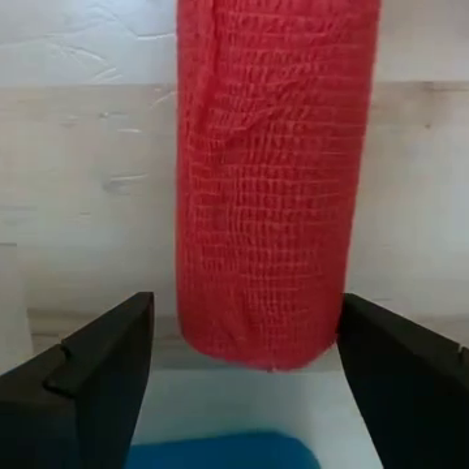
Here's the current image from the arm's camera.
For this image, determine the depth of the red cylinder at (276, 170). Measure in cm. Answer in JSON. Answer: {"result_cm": 8.3}
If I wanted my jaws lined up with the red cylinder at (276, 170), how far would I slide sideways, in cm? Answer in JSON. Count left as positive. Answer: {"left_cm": -0.4}
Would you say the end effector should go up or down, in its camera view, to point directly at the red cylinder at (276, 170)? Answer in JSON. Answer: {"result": "up"}
